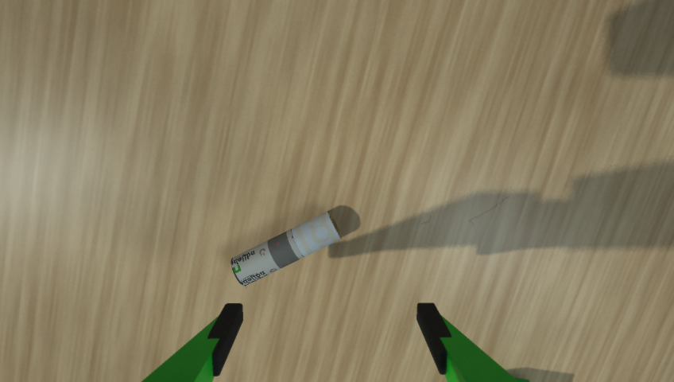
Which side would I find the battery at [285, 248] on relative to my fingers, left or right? left
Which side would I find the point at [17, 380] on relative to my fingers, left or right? left
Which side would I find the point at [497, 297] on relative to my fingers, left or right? right
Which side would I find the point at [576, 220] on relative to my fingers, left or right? right
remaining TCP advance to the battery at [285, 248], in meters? 0.032
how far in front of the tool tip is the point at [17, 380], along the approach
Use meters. 0.041
